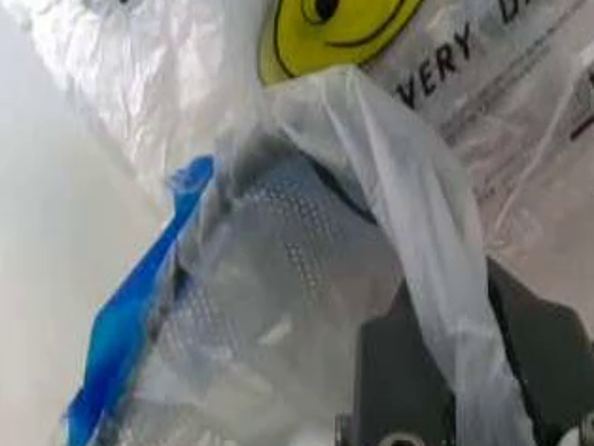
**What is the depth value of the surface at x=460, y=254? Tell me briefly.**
Somewhere near 11.9 cm.

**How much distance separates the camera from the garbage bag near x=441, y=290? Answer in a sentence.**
The camera is 11.5 cm from the garbage bag near x=441, y=290.

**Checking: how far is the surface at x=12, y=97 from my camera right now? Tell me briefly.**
48.7 cm, roughly.

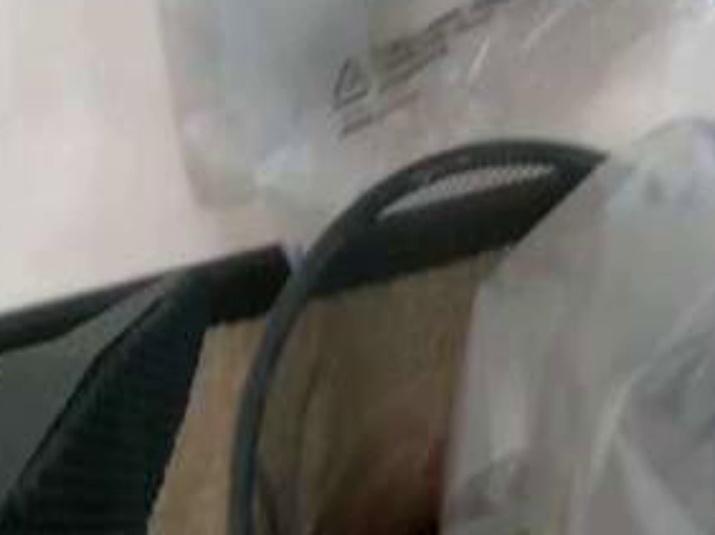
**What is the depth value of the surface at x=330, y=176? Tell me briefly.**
Somewhere near 39.5 cm.

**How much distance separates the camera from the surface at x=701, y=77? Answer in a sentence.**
The camera is 60.7 cm from the surface at x=701, y=77.

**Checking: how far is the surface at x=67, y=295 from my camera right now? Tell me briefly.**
58.1 cm, roughly.

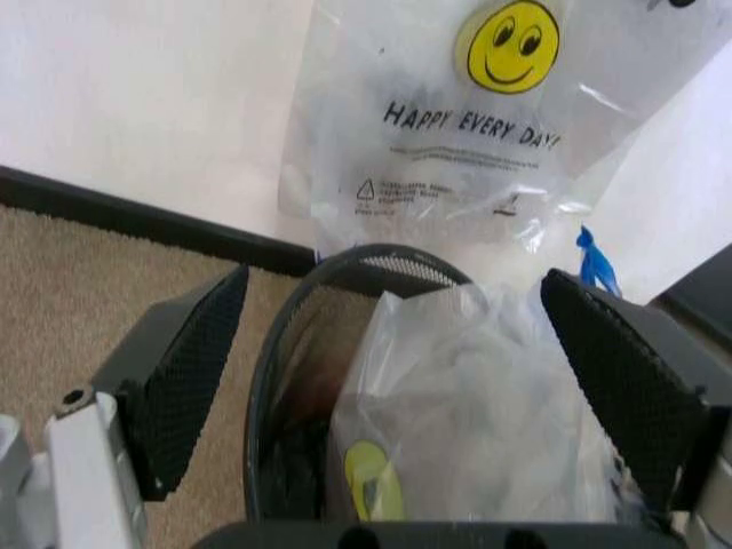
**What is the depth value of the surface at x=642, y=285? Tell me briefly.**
Somewhere near 64.0 cm.

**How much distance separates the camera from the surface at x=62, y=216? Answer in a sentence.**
The camera is 48.3 cm from the surface at x=62, y=216.

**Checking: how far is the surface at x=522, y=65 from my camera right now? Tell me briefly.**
33.0 cm, roughly.

